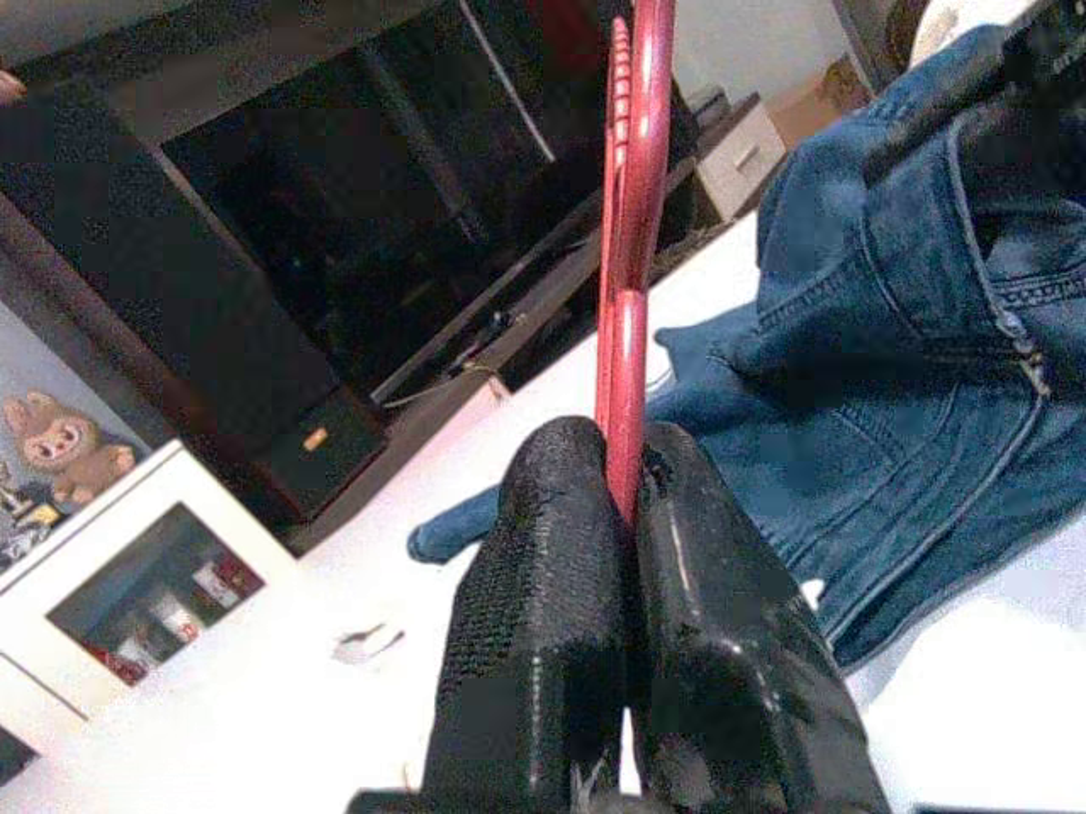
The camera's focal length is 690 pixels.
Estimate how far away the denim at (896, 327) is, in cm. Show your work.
Physical span ≈ 20.1 cm
Edges: (786, 167), (1043, 538)
Span in the image = √((1043 − 786)² + (538 − 167)²) = 451 px
Depth = focal length × physical span / span in the image = 690 × 20.1 / 451 = 30.8 cm
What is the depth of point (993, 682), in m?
0.219
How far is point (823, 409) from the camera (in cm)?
33.8
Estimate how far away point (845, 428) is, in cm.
32.4
